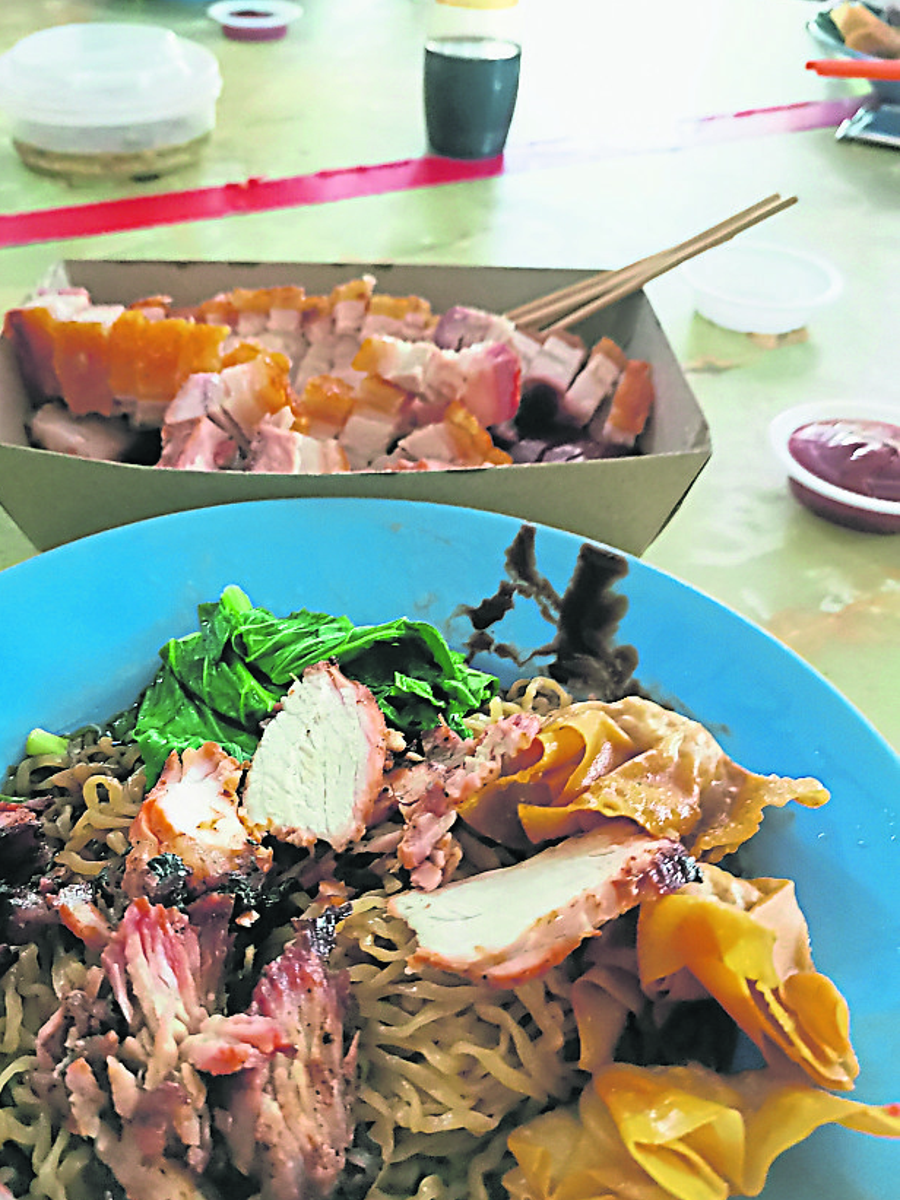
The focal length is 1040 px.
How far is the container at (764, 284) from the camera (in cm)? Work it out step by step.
Endpoints: (687, 281), (842, 288)
Actual size ≈ 6.8 cm
Size in the image = √((842 − 687)² + (288 − 281)²) = 155 px
Distance from the camera = focal length × actual size / size in the image = 1040 × 6.8 / 155 = 45.6 cm
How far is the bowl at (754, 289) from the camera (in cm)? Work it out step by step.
Endpoints: (689, 285), (842, 285)
Actual size ≈ 6.8 cm
Size in the image = 842 − 689 = 153 px
Distance from the camera = focal length × actual size / size in the image = 1040 × 6.8 / 153 = 46.2 cm
